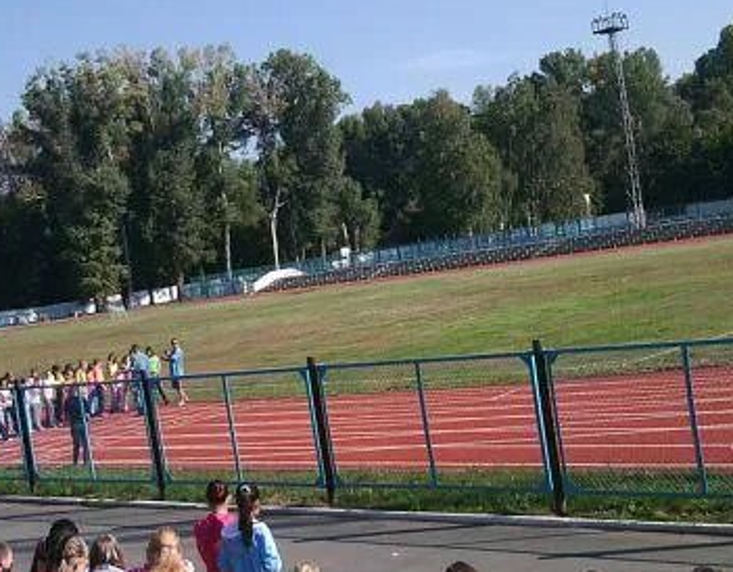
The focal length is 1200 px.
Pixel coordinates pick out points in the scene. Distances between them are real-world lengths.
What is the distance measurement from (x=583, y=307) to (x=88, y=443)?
2262 cm

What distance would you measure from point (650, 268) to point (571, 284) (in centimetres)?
435

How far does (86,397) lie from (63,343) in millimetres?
41991

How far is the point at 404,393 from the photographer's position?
980 inches

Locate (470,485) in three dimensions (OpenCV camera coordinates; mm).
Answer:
(1238, 2380, 14432)

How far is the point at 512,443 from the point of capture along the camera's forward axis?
1770cm

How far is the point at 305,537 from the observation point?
13.6 metres

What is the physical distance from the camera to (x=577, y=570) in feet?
35.2

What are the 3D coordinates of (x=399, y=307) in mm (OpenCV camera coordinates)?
(1406, 947, 51598)

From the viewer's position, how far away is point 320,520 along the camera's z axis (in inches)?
570

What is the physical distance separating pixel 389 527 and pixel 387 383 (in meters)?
14.2

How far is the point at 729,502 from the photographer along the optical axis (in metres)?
12.6

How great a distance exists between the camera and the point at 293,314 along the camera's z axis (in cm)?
5919

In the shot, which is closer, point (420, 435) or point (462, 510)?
point (462, 510)

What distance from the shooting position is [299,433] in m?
21.0

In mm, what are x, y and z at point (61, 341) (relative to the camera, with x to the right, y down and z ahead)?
(-16339, 2969, 63501)

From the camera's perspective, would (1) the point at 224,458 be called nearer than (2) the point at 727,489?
No

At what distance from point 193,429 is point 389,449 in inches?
286

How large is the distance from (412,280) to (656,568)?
213 feet

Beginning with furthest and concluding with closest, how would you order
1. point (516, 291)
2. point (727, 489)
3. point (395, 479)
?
point (516, 291) > point (395, 479) > point (727, 489)

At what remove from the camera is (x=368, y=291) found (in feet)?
230

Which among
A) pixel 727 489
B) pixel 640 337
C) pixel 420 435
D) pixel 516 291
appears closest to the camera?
pixel 727 489

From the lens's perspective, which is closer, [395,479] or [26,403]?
[395,479]
